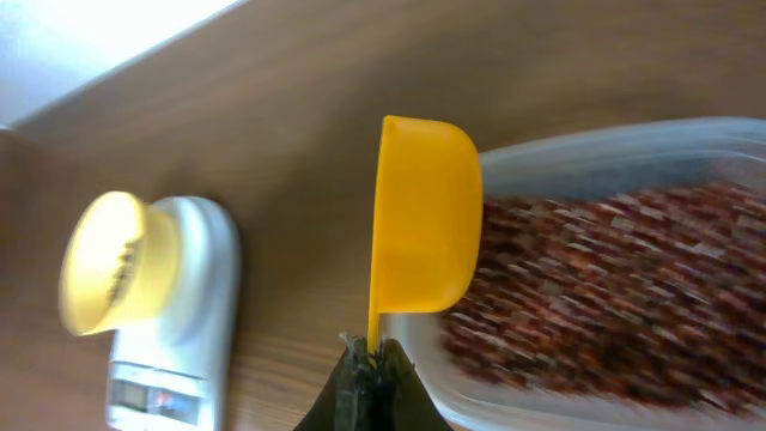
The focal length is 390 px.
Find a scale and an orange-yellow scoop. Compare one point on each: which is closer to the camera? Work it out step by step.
Scale: at (171, 347), depth ≈ 33.9 cm
Orange-yellow scoop: at (426, 228), depth ≈ 10.0 cm
Compare the depths: 10.0 < 33.9
Answer: orange-yellow scoop
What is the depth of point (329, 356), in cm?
28.1
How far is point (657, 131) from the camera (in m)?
0.141
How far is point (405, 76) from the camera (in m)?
0.309
